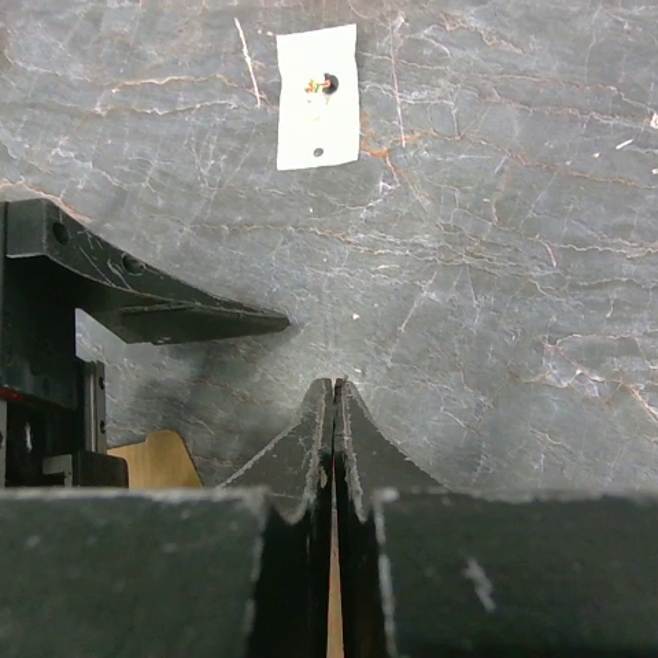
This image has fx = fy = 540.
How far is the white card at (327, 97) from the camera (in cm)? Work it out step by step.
True size ≈ 4.3 cm
Opposite edges: (281, 97), (358, 97)
Size in the image = 358 − 281 = 77 px
Distance = focal length × true size ÷ size in the image = 540 × 4.3 ÷ 77 = 30.2 cm
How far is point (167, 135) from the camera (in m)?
0.311
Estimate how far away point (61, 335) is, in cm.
19.2
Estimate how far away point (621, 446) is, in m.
0.214
